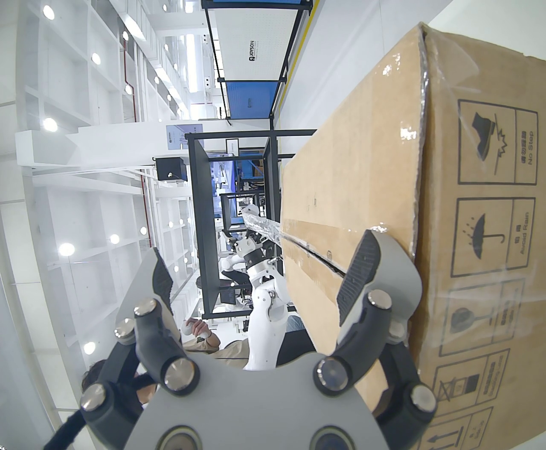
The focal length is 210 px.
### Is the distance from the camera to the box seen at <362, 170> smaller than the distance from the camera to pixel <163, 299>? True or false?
False

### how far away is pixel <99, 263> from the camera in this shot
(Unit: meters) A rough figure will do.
3.43 meters

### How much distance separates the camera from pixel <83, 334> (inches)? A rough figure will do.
116 inches

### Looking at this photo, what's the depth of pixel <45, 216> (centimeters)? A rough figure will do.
257 centimeters

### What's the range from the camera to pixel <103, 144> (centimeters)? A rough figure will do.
316 centimeters

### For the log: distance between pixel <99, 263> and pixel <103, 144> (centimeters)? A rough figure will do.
200 centimeters

